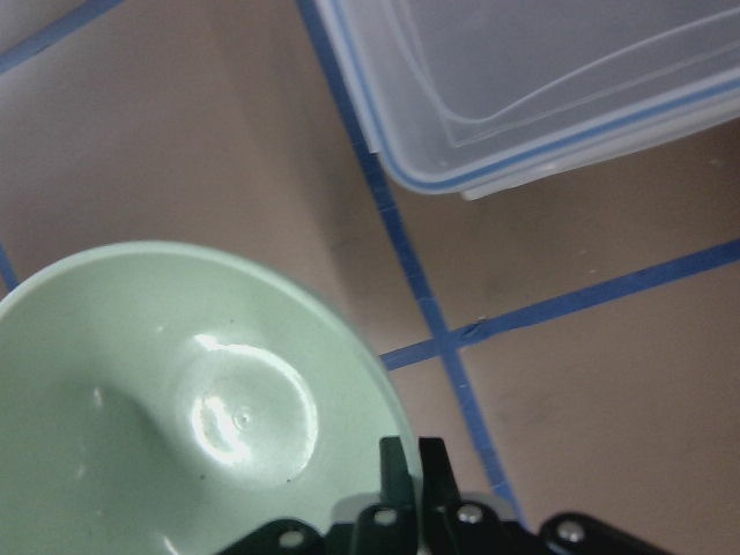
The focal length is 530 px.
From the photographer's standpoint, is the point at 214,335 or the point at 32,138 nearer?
the point at 214,335

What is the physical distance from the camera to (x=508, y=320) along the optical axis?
0.275 m

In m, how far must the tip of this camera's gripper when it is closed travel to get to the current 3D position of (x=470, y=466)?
0.148

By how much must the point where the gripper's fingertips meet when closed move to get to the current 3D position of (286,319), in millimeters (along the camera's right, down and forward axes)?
(-40, -45, 11)

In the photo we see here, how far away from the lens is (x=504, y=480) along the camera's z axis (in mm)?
291

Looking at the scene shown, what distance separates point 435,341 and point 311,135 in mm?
127

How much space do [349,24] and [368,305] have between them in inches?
5.74

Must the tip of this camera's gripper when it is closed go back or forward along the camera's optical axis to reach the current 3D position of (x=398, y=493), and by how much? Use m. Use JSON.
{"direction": "back", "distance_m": 0.034}

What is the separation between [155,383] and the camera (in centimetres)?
18.8

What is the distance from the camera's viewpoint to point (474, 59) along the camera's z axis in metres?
0.232

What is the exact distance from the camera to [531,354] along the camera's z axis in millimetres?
275

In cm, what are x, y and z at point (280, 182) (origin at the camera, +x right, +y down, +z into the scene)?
(-5.2, -4.9, 28.8)

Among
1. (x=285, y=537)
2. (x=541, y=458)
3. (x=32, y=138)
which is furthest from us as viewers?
(x=32, y=138)

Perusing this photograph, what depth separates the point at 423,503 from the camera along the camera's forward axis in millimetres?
128

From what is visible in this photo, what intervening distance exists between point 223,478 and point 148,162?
0.623 feet

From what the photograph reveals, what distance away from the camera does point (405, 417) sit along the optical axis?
0.145 metres

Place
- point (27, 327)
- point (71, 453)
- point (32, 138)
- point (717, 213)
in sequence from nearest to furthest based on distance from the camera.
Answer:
point (27, 327)
point (71, 453)
point (717, 213)
point (32, 138)

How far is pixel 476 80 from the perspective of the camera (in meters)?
0.233

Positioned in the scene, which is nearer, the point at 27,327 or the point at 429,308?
the point at 27,327

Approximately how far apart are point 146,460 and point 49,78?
0.239 m

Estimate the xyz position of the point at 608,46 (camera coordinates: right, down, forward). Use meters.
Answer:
(0.096, -0.094, 0.220)

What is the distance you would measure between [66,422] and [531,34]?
231 mm

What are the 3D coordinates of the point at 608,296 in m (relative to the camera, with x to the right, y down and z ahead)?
(0.114, 0.011, 0.262)

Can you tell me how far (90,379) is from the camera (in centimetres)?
17.9

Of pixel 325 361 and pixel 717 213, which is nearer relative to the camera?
pixel 325 361

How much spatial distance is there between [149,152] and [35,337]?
0.171 metres

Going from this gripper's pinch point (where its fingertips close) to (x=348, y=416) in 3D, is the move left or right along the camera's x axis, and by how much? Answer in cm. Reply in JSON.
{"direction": "left", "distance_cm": 2.0}
